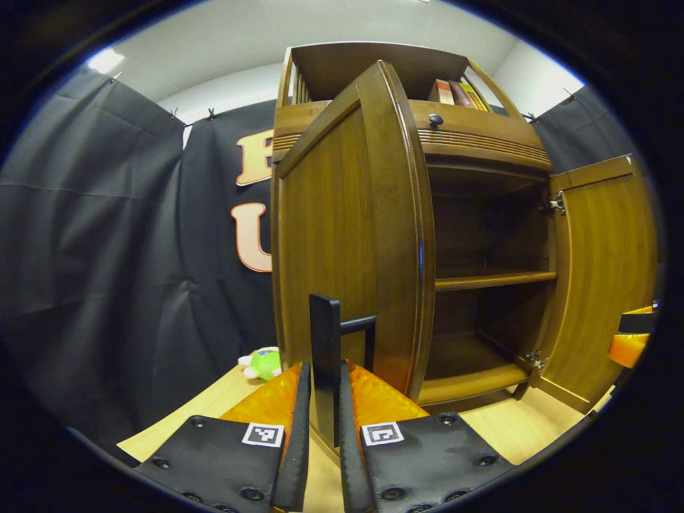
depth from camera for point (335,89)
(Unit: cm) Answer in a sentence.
The depth of point (335,89) is 67.6 cm.
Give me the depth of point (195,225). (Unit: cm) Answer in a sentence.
The range from the camera to point (195,225) is 86.6 cm.
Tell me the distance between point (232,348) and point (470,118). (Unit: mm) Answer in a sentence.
Measured point to point, point (232,348) and point (470,118) are 1283 mm apart.
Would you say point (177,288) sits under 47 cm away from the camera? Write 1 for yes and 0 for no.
0
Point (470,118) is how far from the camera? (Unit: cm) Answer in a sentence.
The depth of point (470,118) is 33.0 cm.
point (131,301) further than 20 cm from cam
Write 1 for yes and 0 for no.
1
